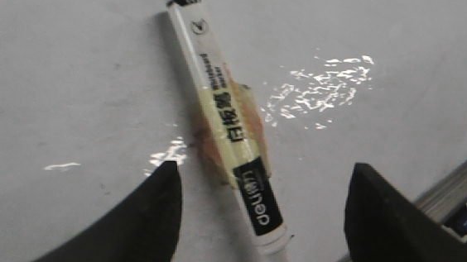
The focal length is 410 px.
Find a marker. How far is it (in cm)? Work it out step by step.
Position in the image: (219, 99)
Opposite edges: (214, 141), (249, 129)
Size in the image = sqrt((249 - 214)^2 + (141 - 129)^2) = 37 px
Real size: about 1.5 cm
Depth = focal length * real size / size in the image = 410 * 1.5 / 37 = 16.6 cm
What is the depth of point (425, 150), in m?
0.246
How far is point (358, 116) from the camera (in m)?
0.224
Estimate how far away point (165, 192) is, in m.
0.095
